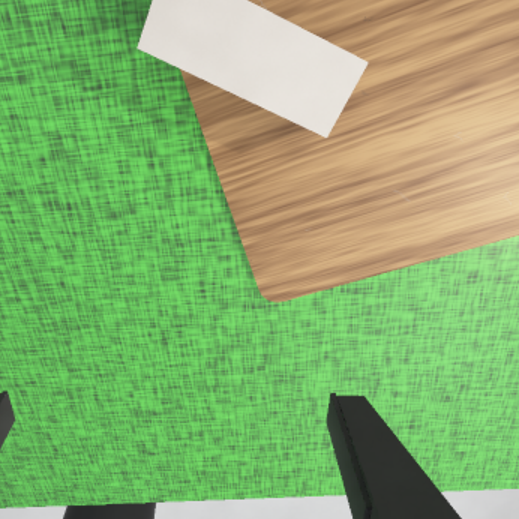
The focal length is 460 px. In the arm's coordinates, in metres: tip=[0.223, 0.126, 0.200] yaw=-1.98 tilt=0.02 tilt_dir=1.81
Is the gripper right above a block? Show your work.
Block: pixel (248, 50)
Going straight down, the gripper lands at: (200, 187)
Error right in the picture: about 0.021 m
Error up in the picture: about 0.062 m
Picture right, in the arm's axes = (cos(yaw), sin(yaw)) = (cos(-1.98), sin(-1.98)) = (-0.398, -0.917)
Picture up, in the arm's axes = (-sin(yaw), cos(yaw)) = (0.917, -0.398)
Move = error right * picture right + error up * picture up = 0.021 * (-0.398, -0.917) + 0.062 * (0.917, -0.398) = (0.048, -0.044) m
Target = tip + move = (0.223, 0.126) + (0.048, -0.044) = (0.271, 0.082) m
Length of the move = sqrt(0.048^2 + (-0.044)^2) = 0.065 m
Lined up (within 0.02 m)? 0.065 >= 0.02, so no
